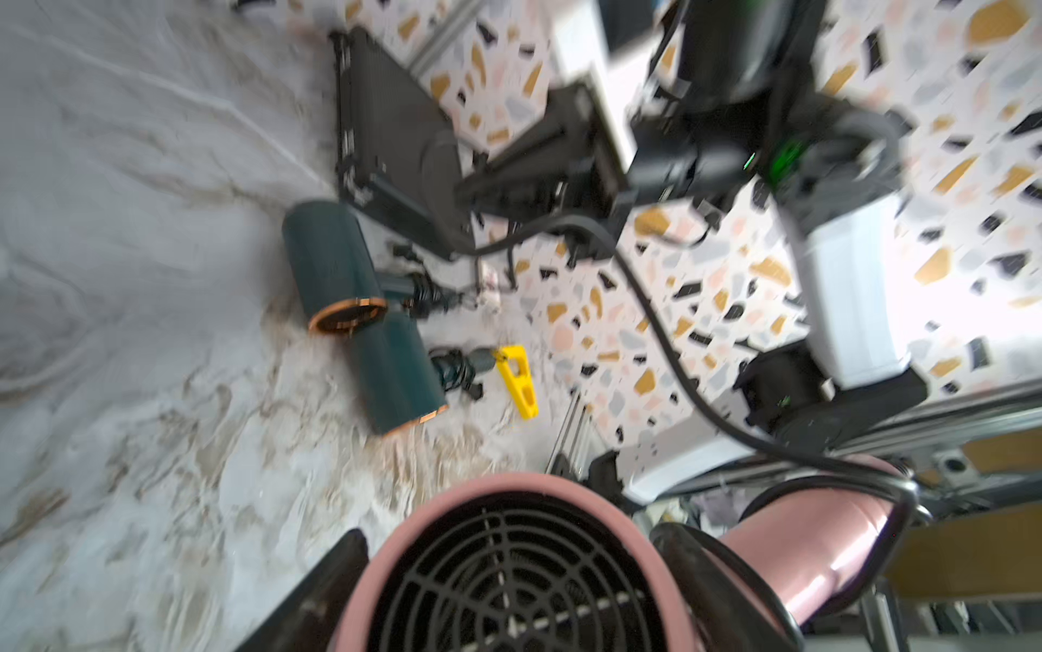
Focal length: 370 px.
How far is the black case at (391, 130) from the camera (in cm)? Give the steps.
True span ≈ 28.7 cm
Edge pixels: (376, 41), (410, 240)
Span in the image = sqrt((410 - 376)^2 + (240 - 41)^2) = 202 px
Distance = focal length * true span / span in the image = 370 * 28.7 / 202 = 52.6 cm
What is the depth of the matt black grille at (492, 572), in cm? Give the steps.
True span ≈ 4.9 cm
Edge pixels: (392, 572), (640, 572)
Span in the image = 640 - 392 = 248 px
Distance = focal length * true span / span in the image = 370 * 4.9 / 248 = 7.3 cm
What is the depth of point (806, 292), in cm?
30.3
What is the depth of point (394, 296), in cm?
42.2
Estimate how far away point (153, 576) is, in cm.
22.3
